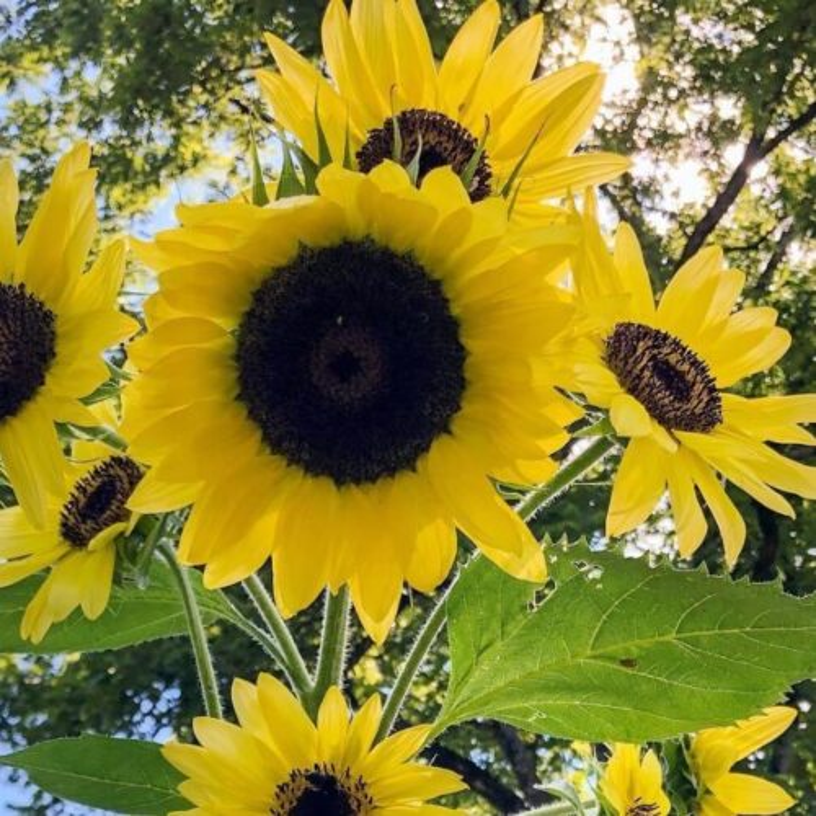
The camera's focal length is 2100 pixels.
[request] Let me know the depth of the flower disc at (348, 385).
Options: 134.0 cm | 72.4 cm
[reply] 72.4 cm
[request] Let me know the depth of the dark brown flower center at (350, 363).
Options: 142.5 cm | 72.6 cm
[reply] 72.6 cm
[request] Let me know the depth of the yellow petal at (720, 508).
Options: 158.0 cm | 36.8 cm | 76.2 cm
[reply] 76.2 cm
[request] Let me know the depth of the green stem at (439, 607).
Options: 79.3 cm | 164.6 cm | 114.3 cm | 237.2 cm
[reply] 79.3 cm
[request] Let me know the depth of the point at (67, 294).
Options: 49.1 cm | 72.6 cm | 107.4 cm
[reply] 72.6 cm
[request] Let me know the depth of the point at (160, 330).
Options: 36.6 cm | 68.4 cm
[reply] 68.4 cm
